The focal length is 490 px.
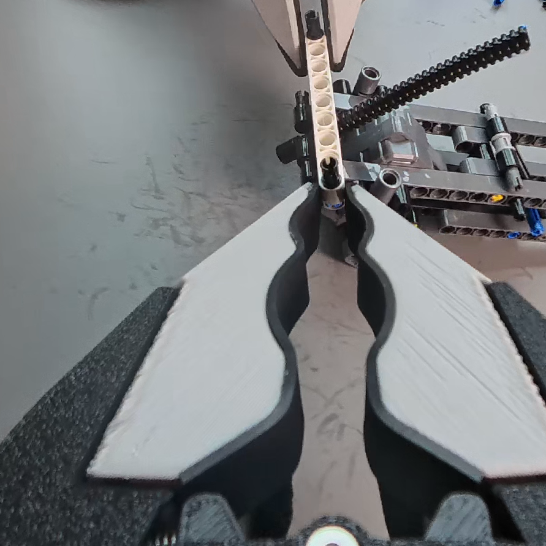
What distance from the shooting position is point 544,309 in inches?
7.93

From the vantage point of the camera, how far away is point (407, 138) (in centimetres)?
16.7

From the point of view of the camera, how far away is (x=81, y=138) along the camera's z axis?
0.742 ft

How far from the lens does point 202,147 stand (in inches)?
8.99

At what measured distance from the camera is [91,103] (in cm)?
23.5

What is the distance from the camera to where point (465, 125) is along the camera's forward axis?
0.606ft

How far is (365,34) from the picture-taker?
27.1cm
